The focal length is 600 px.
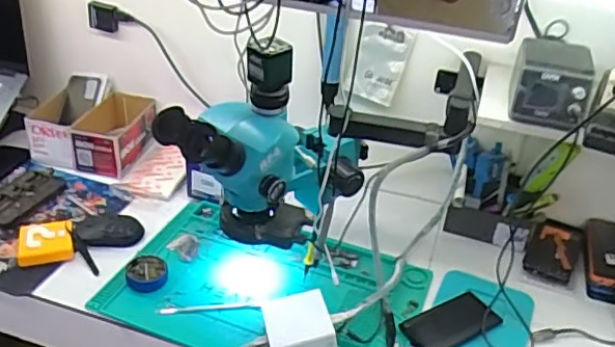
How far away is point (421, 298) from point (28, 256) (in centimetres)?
58.7

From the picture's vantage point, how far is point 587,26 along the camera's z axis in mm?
871

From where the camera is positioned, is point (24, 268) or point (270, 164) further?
point (24, 268)

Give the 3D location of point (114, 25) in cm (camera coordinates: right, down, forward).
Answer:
(-31.6, -24.2, 98.1)

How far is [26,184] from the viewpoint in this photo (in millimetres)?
1001

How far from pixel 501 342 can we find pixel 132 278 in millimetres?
531

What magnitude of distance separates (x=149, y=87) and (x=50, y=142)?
0.638 ft

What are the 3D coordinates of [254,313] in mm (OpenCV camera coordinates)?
(-75, 198, 850)

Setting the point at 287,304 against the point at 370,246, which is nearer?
the point at 287,304

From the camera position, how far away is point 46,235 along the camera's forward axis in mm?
907

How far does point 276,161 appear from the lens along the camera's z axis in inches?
27.97

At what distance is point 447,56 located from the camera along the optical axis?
2.975 feet

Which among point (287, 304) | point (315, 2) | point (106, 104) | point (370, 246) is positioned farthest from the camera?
point (106, 104)

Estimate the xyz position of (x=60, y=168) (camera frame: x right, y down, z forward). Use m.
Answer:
(-0.433, -0.008, 1.051)

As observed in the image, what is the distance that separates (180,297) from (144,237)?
0.506 ft

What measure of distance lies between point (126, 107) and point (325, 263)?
0.49 m

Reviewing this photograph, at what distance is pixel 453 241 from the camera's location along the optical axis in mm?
1026

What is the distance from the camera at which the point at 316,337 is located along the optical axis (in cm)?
76.1

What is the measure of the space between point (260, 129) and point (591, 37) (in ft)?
1.71

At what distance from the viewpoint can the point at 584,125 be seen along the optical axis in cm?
74.4

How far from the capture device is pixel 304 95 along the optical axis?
36.44 inches

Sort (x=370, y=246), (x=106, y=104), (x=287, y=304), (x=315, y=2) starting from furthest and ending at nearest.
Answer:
1. (x=106, y=104)
2. (x=370, y=246)
3. (x=287, y=304)
4. (x=315, y=2)
